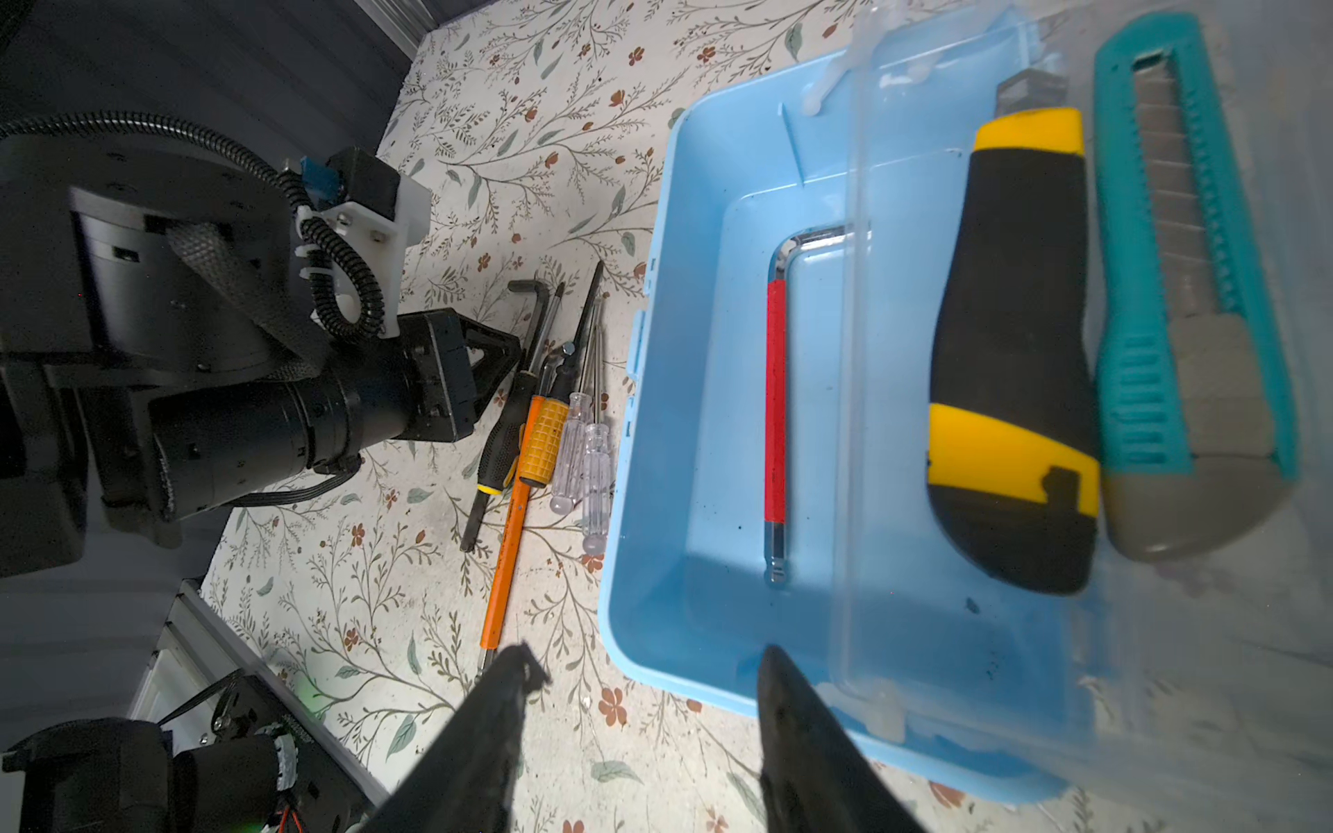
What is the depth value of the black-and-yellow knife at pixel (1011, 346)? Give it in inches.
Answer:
5.3
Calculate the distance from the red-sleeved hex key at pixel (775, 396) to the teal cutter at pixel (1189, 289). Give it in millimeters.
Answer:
147
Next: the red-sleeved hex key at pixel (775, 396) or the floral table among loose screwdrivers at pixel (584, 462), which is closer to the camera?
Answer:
red-sleeved hex key
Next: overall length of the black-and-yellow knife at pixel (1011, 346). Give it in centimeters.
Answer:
14.2
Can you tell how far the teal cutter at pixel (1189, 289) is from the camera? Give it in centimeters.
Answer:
12.4
